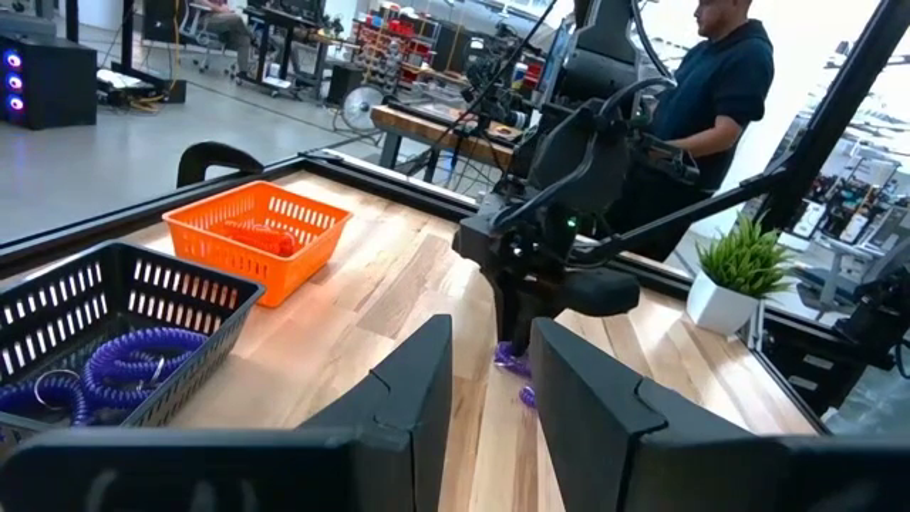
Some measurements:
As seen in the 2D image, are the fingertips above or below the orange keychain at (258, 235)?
In the 2D image, the fingertips are below the orange keychain at (258, 235).
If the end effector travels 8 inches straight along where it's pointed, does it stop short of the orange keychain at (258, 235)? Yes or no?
Yes.
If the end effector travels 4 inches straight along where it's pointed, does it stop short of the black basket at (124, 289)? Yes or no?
Yes.
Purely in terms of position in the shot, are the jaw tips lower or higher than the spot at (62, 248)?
The jaw tips are lower in the shot.
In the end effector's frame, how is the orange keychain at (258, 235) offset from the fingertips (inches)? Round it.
Go 8 inches left, 3 inches down and 14 inches forward.
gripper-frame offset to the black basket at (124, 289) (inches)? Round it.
The fingertips will meet the black basket at (124, 289) after a gripper-frame move of 10 inches left, 3 inches down and 8 inches forward.
